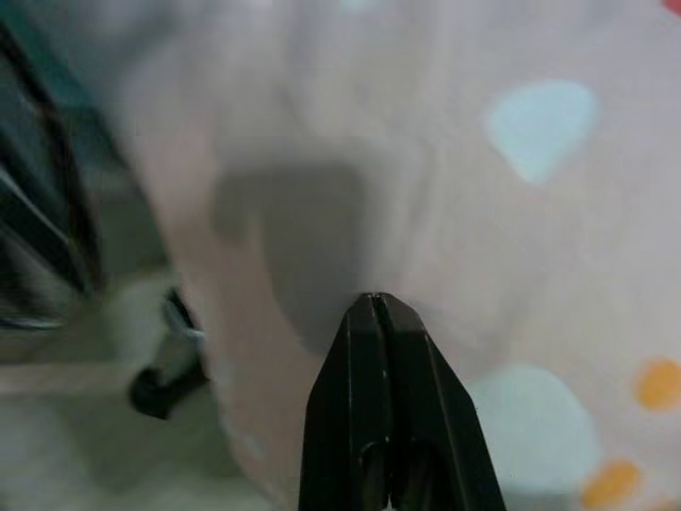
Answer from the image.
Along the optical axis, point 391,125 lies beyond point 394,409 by four centimetres.
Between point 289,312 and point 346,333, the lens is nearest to point 346,333.
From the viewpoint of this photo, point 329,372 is eight centimetres away.
